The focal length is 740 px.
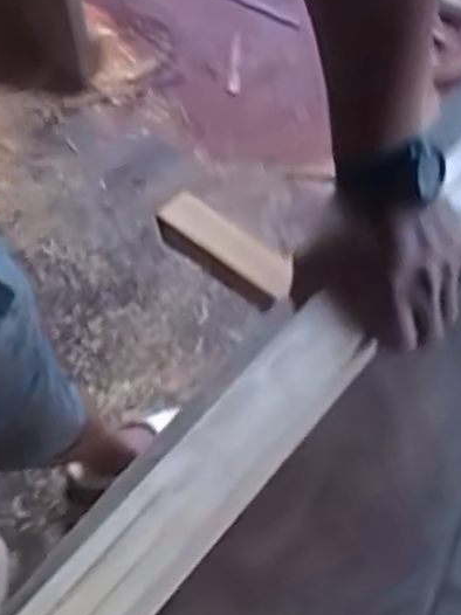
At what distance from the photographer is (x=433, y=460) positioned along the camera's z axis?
56.1 cm

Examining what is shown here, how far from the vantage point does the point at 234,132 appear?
1729mm

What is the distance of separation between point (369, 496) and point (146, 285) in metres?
0.992

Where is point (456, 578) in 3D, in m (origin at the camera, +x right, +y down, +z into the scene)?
(0.152, 0.181, 0.512)

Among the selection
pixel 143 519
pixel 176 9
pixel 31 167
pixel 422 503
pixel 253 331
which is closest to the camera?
pixel 143 519

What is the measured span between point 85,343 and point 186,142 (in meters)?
0.552

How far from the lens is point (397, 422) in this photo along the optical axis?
0.573 meters

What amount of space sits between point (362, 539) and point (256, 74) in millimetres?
1640

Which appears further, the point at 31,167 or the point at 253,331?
the point at 31,167

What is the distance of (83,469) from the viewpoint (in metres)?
1.253

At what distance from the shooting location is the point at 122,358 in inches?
54.97

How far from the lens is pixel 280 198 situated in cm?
164.9

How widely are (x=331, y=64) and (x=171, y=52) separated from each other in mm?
1477

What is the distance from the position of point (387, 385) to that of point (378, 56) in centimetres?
26.8

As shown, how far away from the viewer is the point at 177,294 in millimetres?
1465

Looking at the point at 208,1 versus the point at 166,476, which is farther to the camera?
the point at 208,1

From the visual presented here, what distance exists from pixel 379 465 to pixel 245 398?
0.148 m

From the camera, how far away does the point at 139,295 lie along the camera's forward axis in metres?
1.468

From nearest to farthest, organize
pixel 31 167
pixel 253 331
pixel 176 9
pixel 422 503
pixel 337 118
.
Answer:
pixel 337 118 → pixel 422 503 → pixel 253 331 → pixel 31 167 → pixel 176 9

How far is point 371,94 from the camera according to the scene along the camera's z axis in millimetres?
436

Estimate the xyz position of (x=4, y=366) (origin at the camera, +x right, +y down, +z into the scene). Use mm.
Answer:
(-189, 48, 619)

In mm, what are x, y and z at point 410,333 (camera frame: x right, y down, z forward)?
(119, 17, 493)

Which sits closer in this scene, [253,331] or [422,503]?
[422,503]
